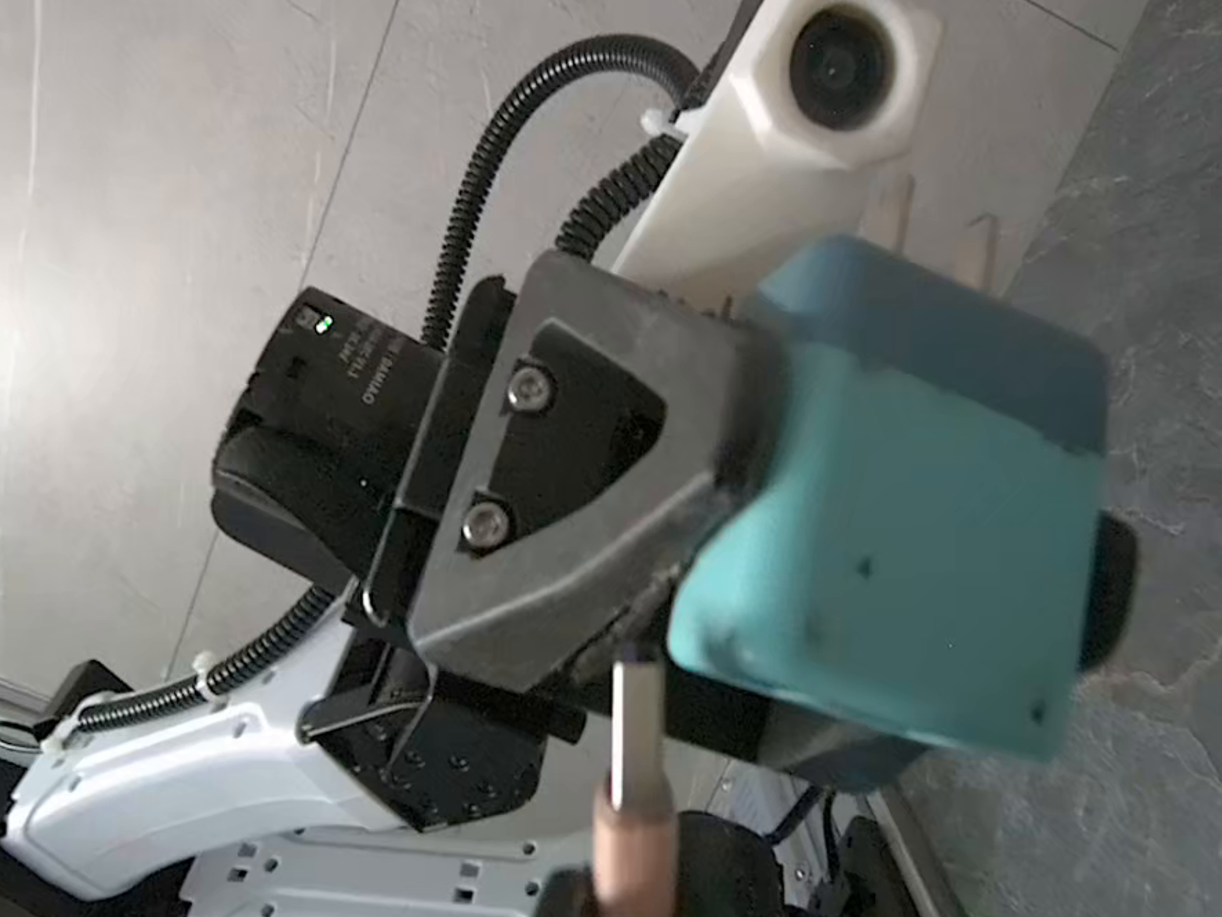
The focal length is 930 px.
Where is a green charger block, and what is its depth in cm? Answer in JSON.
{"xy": [878, 600], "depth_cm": 9.0}
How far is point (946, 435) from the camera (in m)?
0.094
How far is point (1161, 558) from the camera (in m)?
0.381
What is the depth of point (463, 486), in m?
0.148
